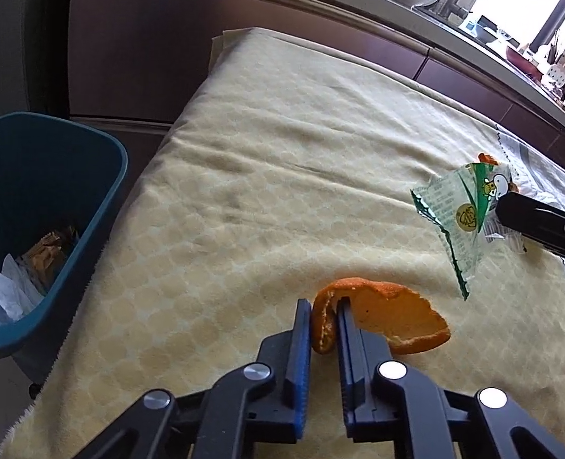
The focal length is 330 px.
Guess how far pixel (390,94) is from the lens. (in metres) 0.344
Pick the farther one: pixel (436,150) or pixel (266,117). pixel (436,150)
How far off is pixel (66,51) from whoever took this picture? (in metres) 0.461
